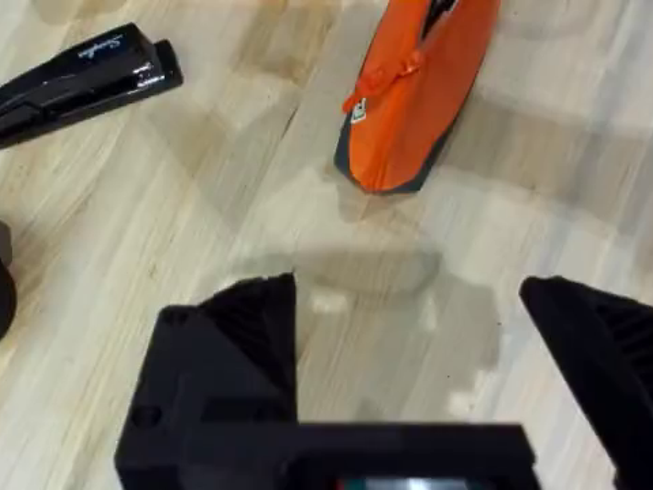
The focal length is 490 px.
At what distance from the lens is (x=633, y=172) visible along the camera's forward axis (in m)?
0.420

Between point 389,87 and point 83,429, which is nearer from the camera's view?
point 389,87

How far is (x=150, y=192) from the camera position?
0.427 meters

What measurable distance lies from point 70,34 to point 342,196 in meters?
0.296

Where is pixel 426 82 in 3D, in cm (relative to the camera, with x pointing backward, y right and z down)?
(-34.2, 6.7, -11.0)

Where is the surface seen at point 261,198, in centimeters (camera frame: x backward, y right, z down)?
(-42.4, -5.6, -4.0)

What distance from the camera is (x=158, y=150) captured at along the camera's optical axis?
1.416 ft

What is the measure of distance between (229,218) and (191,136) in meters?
0.082

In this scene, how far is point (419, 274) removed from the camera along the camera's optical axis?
16.24 inches

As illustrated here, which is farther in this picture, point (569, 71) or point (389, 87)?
point (569, 71)

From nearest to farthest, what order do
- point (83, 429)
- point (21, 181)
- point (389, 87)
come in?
1. point (389, 87)
2. point (83, 429)
3. point (21, 181)

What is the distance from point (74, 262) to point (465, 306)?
13.18 inches

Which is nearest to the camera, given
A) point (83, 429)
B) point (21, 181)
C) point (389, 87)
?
point (389, 87)

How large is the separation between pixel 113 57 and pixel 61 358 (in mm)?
252

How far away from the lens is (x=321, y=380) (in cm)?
40.3

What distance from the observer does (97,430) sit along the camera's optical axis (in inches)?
15.78

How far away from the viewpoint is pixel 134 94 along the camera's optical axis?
428mm

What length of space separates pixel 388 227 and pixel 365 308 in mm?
70

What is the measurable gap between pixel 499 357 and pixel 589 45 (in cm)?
27.3

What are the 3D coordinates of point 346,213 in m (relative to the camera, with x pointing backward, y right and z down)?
(-0.421, 0.016, -0.027)

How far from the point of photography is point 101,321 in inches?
16.25

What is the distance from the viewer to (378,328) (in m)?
0.407
